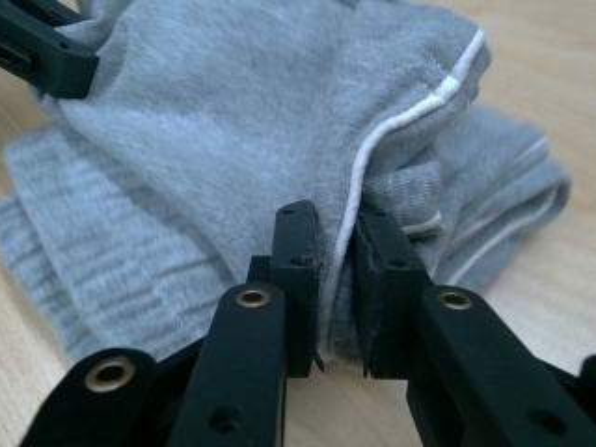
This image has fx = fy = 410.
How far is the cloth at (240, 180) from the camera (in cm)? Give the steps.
Real size ≈ 19.7 cm
Endpoints: (13, 180), (567, 180)
Size in the image = 567 - 13 = 554 px
Distance = focal length · real size / size in the image = 410 · 19.7 / 554 = 14.6 cm
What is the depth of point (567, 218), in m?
0.161
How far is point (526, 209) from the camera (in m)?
0.134
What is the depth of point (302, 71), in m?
0.135
